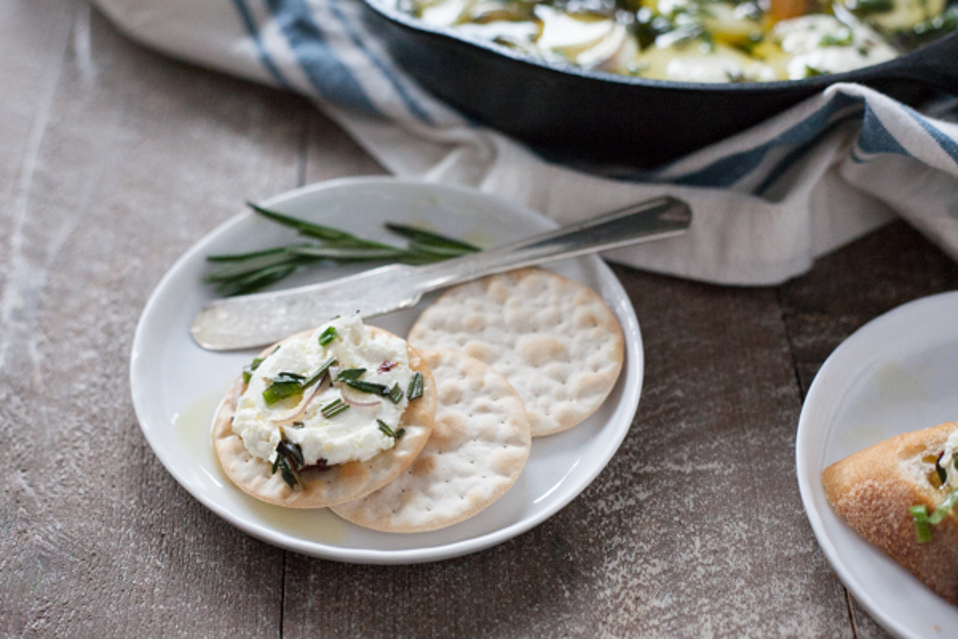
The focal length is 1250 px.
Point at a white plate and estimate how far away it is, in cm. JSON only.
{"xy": [208, 374], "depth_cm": 40.9}
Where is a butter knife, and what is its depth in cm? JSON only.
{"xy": [425, 278], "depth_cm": 42.4}
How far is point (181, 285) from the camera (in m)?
0.424
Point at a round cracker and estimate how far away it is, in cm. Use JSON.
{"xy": [336, 475], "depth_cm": 36.4}
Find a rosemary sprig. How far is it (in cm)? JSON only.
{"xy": [324, 251], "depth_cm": 43.9}
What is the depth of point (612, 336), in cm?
40.7
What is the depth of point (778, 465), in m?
0.397
